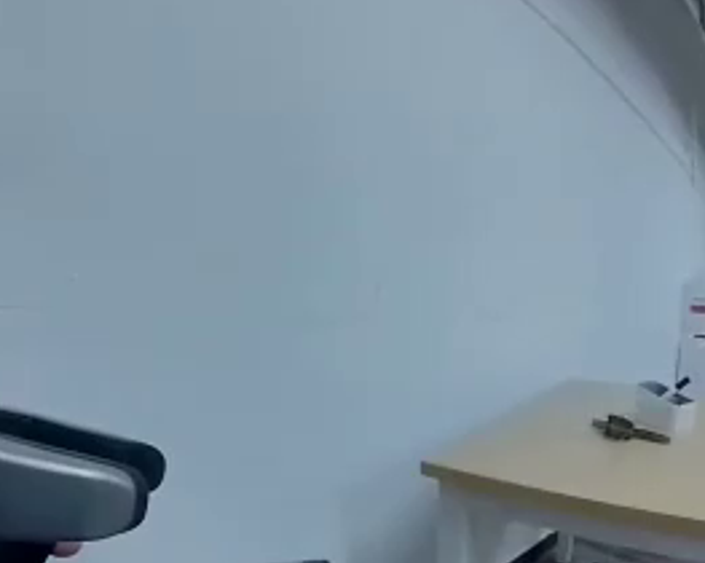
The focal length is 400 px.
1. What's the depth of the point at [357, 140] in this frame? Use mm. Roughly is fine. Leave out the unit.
945
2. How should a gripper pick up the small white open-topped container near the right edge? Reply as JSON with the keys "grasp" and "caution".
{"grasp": "close gently on two opposite outer sides", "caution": "keep it upright so the things inside don't fall out"}
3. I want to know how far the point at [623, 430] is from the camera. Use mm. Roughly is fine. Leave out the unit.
625
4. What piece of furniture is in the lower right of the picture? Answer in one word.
Table
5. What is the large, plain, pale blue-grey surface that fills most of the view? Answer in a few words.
A bare wall
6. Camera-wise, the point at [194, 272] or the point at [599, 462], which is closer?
point at [599, 462]
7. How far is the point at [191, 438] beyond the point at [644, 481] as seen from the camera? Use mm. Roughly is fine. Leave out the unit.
273
